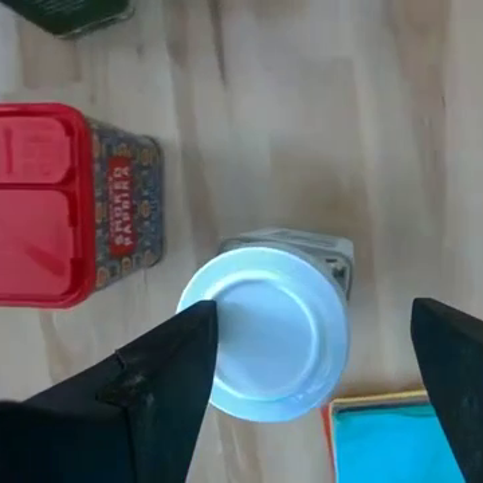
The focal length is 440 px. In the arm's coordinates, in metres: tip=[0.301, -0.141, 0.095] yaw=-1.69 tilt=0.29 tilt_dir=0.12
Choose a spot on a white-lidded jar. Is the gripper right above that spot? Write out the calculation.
White-lidded jar: at (266, 340)
Going straight down, the gripper lands at: (309, 321)
Gap right in the image ~ -0.011 m
Gap up in the image ~ -0.003 m
Image right, in the arm's axes = (cos(yaw), sin(yaw)) = (cos(-1.69), sin(-1.69)) = (-0.119, -0.993)
Image up, in the arm's axes = (-sin(yaw), cos(yaw)) = (0.993, -0.119)
Move = gap right * image right + gap up * image up = -0.011 * (-0.119, -0.993) + (-0.003) * (0.993, -0.119) = (-0.002, 0.011) m
Goal = tip + move = (0.301, -0.141) + (-0.002, 0.011) = (0.299, -0.130) m
Distance to move = sqrt((-0.002)**2 + 0.011**2) = 0.011 m
Lined up (within 0.02 m)? 0.011 < 0.02, so yes
